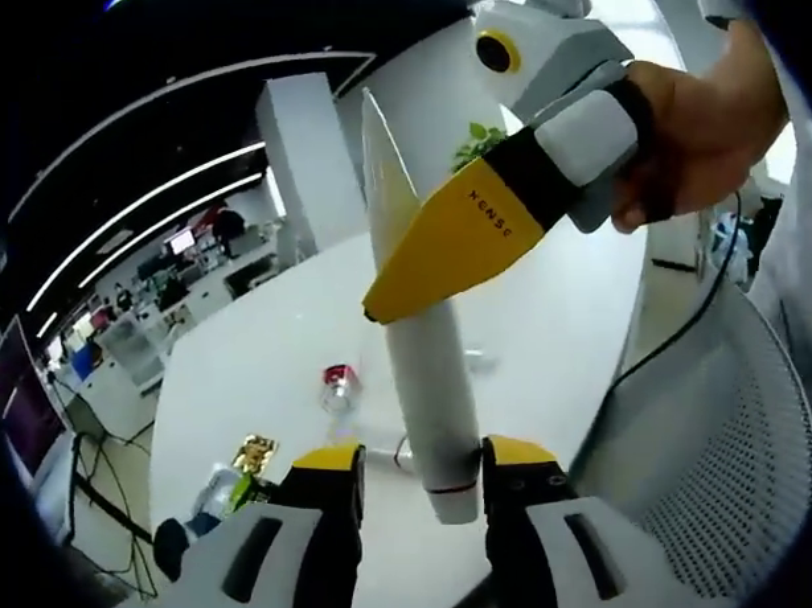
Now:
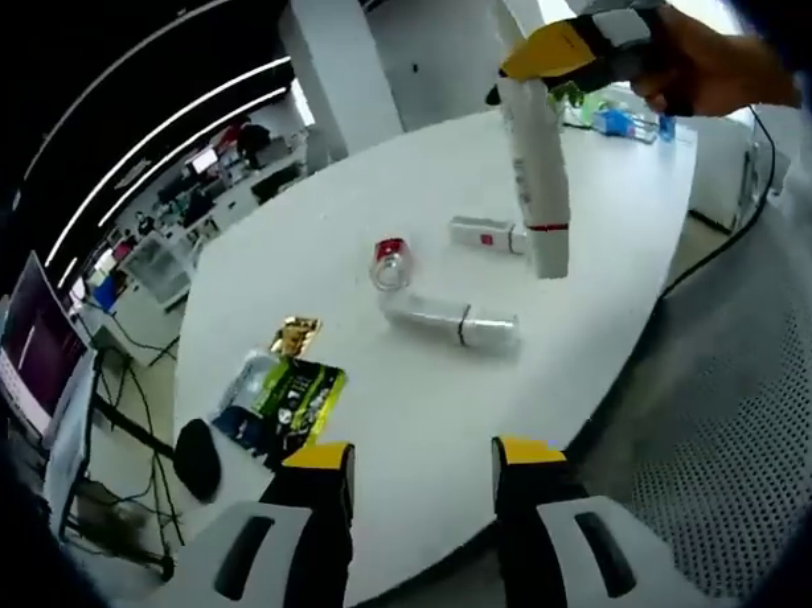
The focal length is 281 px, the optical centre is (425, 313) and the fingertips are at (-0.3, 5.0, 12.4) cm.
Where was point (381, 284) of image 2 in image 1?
[330, 409]
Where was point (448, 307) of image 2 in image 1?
[387, 435]
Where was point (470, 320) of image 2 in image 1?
[404, 452]
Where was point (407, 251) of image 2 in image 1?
[354, 377]
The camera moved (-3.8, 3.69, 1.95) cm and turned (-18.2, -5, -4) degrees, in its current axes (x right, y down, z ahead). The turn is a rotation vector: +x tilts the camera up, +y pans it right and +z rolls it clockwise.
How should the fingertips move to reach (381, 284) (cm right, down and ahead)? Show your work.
Same point in image 1: (330, 409)
Lens distortion: too large to triangulate
Depth by eye ≈ 30.8 cm
Right of the camera = (x - centre x) × depth / focal length = (381 - 425) × 30.8 / 281 = -4.8 cm
Down from the camera = (y - centre y) × depth / focal length = (284 - 313) × 30.8 / 281 = -3.2 cm
From the fingertips = (right, down, depth) - fingertips = (-4.8, -3.2, 30.8) - (-0.3, 5.0, 12.4) = (-4.5, -8.2, 18.4) cm
Between the fingers? no
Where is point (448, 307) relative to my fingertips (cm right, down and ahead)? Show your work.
Same point in image 1: (387, 435)
Lens distortion: too large to triangulate
Depth by eye ≈ 23.2 cm
Right of the camera = (x - centre x) × depth / focal length = (448 - 425) × 23.2 / 281 = 1.9 cm
Down from the camera = (y - centre y) × depth / focal length = (307 - 313) × 23.2 / 281 = -0.5 cm
From the fingertips = (right, down, depth) - fingertips = (1.9, -0.5, 23.2) - (-0.3, 5.0, 12.4) = (2.2, -5.5, 10.8) cm
Between the fingers? no
